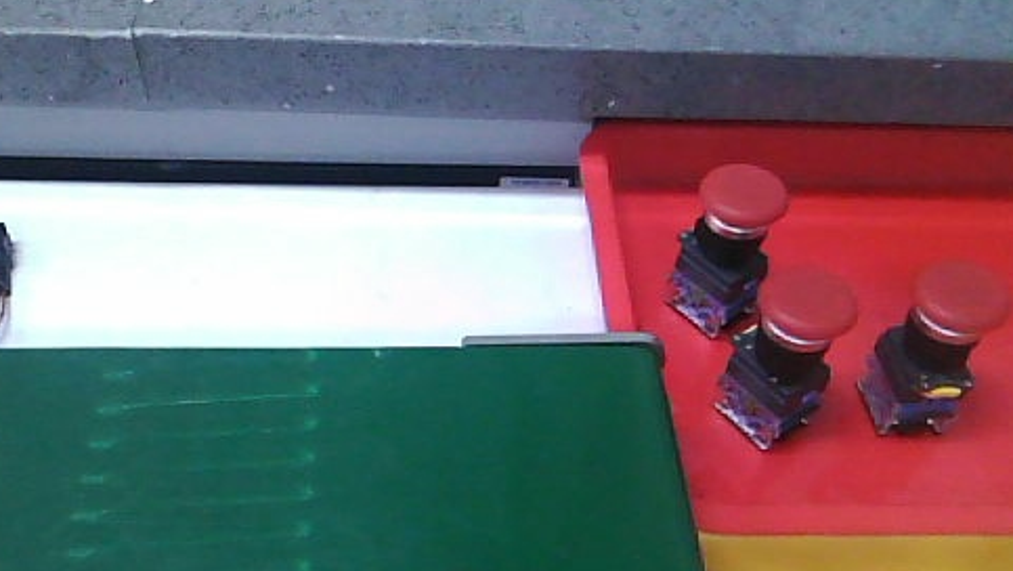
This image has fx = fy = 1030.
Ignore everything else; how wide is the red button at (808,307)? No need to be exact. 0.04m
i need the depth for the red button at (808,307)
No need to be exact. 0.40m
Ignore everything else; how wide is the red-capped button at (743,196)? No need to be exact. 0.04m
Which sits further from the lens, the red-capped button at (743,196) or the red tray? The red tray
